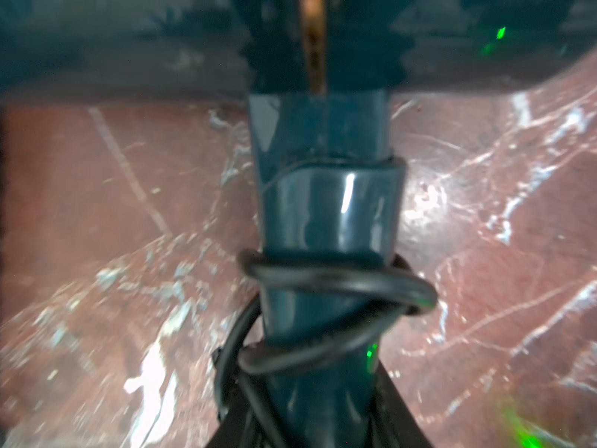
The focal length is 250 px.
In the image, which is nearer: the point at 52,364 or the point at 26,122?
the point at 26,122

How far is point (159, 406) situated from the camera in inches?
5.23

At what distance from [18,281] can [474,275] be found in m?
0.192

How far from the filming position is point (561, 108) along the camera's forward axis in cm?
7.7

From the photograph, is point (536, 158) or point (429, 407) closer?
point (536, 158)

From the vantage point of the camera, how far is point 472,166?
8.5cm

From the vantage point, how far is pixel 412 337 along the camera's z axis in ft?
0.356

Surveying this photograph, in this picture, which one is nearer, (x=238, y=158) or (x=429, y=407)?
(x=238, y=158)

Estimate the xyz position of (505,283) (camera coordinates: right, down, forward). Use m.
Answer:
(0.085, 0.023, 0.097)

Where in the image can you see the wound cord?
[336, 282]

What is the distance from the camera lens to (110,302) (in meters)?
0.116

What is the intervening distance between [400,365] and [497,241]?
66 mm

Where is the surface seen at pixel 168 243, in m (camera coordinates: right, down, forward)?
(-0.052, 0.007, 0.105)

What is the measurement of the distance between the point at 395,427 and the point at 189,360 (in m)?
0.098

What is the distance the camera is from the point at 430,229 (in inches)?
3.68

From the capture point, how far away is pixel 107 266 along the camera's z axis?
0.364 feet

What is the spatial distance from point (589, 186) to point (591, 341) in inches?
2.63

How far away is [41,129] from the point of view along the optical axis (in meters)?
0.096
